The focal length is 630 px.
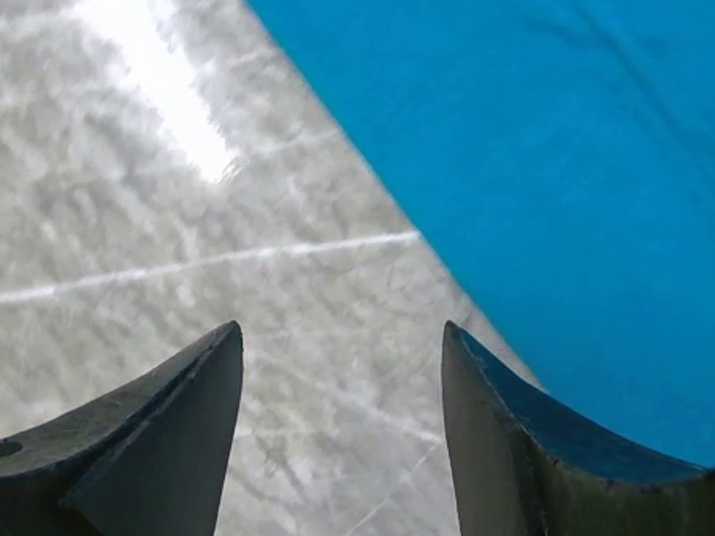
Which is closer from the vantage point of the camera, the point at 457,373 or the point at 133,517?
the point at 133,517

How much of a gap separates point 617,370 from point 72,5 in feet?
0.824

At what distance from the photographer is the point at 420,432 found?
0.820 feet

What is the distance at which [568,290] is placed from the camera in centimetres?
23.1

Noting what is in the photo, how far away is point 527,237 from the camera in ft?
0.752

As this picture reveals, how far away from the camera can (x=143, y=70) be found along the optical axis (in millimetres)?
240

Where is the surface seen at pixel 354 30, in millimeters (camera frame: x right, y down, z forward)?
(-1, -86, 224)

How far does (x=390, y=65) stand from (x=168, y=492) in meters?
0.173

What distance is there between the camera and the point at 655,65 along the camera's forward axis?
0.700 feet

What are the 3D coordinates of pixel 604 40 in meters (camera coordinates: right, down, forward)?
(0.086, -0.079, 0.214)

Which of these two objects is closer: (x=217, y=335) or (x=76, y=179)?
(x=217, y=335)

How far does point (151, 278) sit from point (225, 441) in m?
0.138

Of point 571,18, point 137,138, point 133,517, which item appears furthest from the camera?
point 137,138

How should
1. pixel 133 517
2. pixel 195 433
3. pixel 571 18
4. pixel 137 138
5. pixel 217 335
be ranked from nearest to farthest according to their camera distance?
pixel 133 517 < pixel 195 433 < pixel 217 335 < pixel 571 18 < pixel 137 138

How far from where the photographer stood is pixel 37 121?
0.250m

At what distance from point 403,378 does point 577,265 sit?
0.079 metres

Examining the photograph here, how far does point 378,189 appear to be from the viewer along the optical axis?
23.6 cm

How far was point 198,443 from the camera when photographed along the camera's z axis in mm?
111

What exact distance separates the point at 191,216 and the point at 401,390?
0.108 metres

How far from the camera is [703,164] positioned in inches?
8.55

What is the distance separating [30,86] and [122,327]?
103 mm

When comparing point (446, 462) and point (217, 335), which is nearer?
point (217, 335)

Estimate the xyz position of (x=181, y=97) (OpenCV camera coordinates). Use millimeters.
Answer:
(-68, -66, 240)
